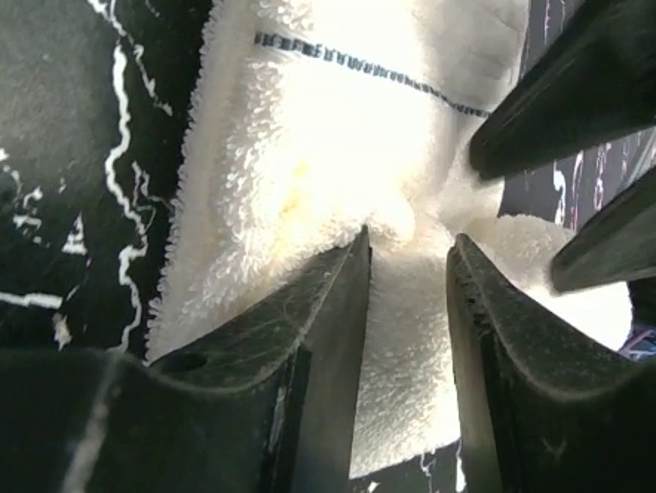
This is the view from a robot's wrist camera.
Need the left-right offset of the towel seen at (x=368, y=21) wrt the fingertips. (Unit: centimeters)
left by 0.8

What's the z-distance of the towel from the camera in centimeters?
14.7

